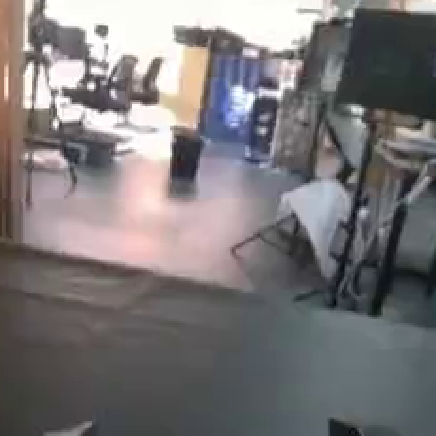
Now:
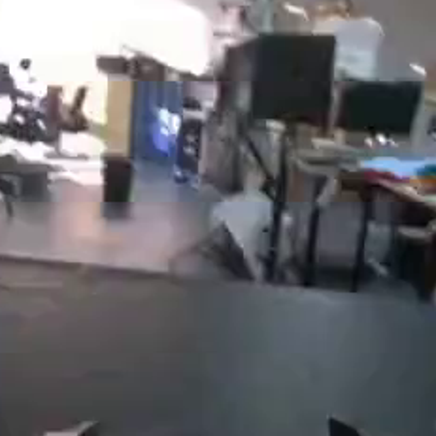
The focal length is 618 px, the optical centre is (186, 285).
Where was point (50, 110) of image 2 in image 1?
[122, 79]
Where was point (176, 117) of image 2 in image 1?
[251, 95]
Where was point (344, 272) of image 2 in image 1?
[420, 275]
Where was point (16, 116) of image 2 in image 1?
[87, 82]
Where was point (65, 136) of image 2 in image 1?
[135, 107]
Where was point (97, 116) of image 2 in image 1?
[169, 88]
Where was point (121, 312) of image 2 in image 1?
[200, 351]
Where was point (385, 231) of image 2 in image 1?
out of view
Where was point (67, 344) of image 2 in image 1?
[127, 400]
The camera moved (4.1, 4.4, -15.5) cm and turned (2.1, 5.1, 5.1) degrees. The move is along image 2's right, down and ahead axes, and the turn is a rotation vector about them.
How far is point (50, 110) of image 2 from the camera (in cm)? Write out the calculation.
Same point in image 1: (122, 79)
Lens distortion: small
With the camera's turn undone = (122, 79) rotated by (-2.1, -5.1, -5.1) degrees = (50, 110)
Shift in x = 50 − 50 = 0 px, too small to triangulate
Depth by eye ≈ 602.6 cm
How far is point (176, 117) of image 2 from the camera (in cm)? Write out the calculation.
Same point in image 1: (251, 95)
Lens distortion: small
With the camera's turn undone = (251, 95) rotated by (-2.1, -5.1, -5.1) degrees = (180, 118)
Shift in x = 180 − 176 = 4 px, too small to triangulate
Depth by eye ≈ 659.1 cm
